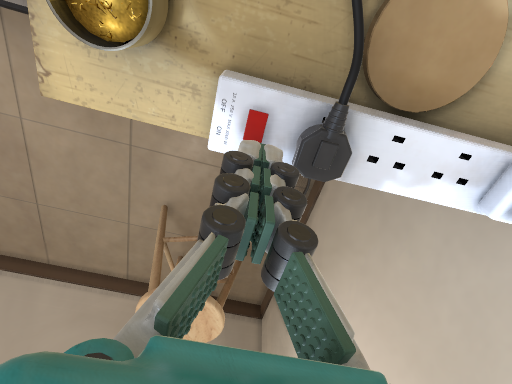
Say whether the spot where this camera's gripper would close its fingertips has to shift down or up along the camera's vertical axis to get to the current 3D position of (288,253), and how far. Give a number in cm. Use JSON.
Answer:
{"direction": "down", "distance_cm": 3.0}

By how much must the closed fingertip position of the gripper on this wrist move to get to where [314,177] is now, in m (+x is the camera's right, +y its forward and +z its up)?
(0.041, 0.049, 0.000)

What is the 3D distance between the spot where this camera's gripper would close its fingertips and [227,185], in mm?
43

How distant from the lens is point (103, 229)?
1.293 m

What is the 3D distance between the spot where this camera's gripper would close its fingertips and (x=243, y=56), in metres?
0.107

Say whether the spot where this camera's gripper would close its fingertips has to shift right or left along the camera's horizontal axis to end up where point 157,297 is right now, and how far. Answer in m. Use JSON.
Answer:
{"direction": "left", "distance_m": 0.023}

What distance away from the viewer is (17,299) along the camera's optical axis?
1.255 meters

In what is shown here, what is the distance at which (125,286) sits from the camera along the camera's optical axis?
1433 millimetres

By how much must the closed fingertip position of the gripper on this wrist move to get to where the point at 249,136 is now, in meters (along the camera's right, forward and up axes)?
(-0.005, 0.050, 0.030)

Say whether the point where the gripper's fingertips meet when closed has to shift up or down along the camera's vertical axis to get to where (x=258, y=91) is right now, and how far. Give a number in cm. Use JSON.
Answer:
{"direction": "up", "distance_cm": 5.9}

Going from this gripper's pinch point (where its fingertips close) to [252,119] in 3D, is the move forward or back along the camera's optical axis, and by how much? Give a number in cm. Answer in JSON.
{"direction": "forward", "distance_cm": 4.6}

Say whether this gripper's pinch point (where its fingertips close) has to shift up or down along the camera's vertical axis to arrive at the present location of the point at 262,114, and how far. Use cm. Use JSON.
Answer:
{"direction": "up", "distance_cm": 4.4}

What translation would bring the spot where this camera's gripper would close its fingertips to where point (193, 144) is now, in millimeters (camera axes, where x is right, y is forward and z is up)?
(-240, 907, 172)

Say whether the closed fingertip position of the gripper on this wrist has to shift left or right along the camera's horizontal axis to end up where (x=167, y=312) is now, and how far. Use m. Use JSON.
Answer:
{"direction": "left", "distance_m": 0.020}

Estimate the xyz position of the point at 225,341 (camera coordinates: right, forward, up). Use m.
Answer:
(-0.149, 1.342, -0.728)

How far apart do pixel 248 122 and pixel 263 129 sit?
0.039 ft

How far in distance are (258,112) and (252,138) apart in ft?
0.061

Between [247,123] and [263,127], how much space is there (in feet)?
0.039

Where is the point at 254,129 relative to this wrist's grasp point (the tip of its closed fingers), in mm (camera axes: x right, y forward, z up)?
(-2, 49, 35)

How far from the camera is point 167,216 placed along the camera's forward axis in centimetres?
124.2
